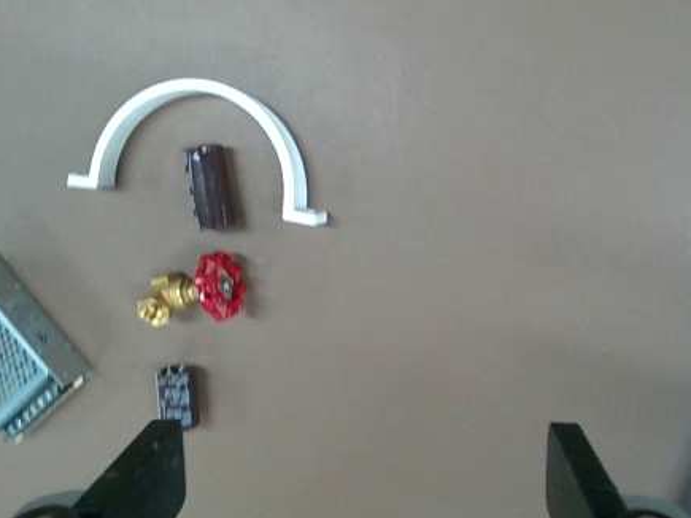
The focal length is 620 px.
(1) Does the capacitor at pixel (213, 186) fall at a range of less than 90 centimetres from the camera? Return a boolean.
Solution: true
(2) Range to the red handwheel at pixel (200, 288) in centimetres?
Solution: 45
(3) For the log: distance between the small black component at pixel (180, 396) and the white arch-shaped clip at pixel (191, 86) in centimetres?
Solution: 23
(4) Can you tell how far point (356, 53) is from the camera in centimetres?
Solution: 44
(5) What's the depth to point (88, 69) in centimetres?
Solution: 49
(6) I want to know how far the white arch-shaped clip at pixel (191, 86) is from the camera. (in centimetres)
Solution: 45
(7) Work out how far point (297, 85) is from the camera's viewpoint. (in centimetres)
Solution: 46
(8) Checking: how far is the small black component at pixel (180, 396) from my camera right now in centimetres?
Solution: 49
